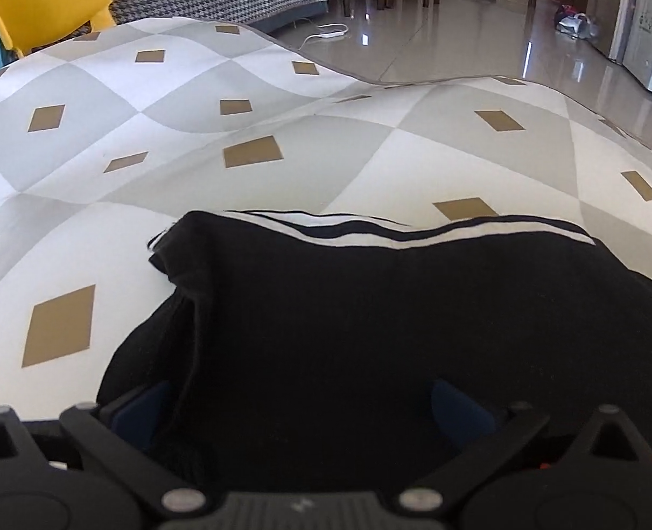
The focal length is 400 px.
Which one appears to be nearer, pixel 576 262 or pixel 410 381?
pixel 410 381

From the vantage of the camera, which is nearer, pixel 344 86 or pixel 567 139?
pixel 567 139

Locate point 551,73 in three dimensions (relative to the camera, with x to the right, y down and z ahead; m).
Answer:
(1.136, -0.968, 1.617)

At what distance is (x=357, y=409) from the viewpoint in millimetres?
147

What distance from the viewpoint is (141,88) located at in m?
0.472

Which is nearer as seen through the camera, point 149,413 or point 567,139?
point 149,413

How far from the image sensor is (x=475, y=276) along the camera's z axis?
0.187m

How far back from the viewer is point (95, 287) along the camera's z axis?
0.645ft

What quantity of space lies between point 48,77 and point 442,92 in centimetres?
52.7

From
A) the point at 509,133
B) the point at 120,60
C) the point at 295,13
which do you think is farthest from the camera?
the point at 295,13

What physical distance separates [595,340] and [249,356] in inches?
6.28

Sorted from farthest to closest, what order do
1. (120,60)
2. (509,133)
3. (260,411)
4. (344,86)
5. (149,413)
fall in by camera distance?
(344,86)
(120,60)
(509,133)
(260,411)
(149,413)

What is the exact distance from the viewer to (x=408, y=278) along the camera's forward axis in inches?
7.30

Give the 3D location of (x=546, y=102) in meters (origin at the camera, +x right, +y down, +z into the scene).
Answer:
(0.292, -0.217, 0.442)

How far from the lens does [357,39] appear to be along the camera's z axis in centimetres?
154.5

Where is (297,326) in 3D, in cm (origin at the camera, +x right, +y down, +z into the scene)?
(-1.2, 2.6, 16.7)

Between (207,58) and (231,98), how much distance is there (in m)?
0.105

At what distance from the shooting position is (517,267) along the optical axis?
19.0 centimetres

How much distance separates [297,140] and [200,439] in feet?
0.810

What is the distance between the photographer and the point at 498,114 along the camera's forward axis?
15.23 inches

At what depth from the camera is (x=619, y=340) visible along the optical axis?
156mm

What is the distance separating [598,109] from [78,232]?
1910 millimetres

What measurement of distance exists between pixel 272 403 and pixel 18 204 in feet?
1.130
